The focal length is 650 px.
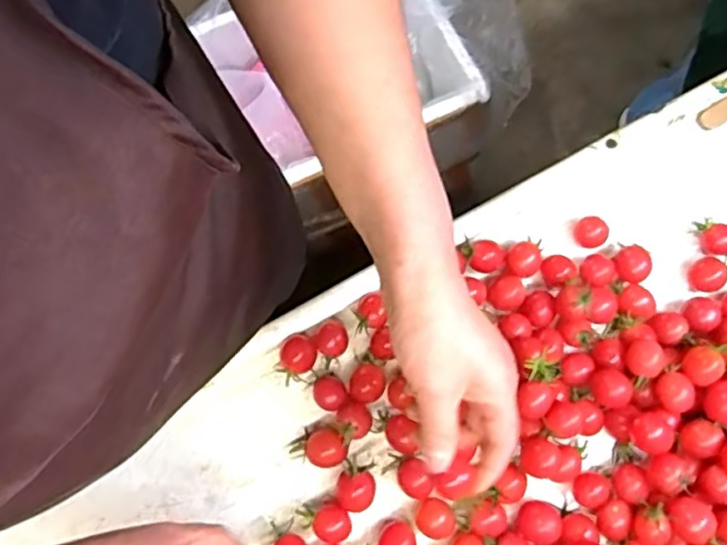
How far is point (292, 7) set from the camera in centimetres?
32.9

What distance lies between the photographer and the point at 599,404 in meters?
0.485

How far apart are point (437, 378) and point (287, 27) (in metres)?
0.204

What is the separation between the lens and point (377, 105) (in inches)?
13.64

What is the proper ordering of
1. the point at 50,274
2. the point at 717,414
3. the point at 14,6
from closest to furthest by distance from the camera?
1. the point at 14,6
2. the point at 50,274
3. the point at 717,414

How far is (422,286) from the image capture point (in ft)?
1.195

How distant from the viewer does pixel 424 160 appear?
1.208 feet

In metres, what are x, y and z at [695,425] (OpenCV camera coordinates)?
(0.241, 0.111, 0.462)

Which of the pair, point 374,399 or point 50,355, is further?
point 374,399

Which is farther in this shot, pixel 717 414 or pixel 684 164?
pixel 684 164

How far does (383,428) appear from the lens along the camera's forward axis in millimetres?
502

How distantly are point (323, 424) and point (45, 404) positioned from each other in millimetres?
298

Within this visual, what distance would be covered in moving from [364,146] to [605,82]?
1439mm

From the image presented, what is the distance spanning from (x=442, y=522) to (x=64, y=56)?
404mm

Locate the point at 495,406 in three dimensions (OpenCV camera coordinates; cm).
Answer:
(7.8, 7.9, 37.9)

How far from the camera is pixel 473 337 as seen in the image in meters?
0.372

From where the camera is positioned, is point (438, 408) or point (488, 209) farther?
point (488, 209)

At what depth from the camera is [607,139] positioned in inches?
21.58

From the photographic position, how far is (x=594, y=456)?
49.3 centimetres

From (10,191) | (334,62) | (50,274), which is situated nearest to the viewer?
(10,191)

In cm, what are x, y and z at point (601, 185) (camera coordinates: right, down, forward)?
(20.5, -7.5, 55.2)

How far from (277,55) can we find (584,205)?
12.30 inches
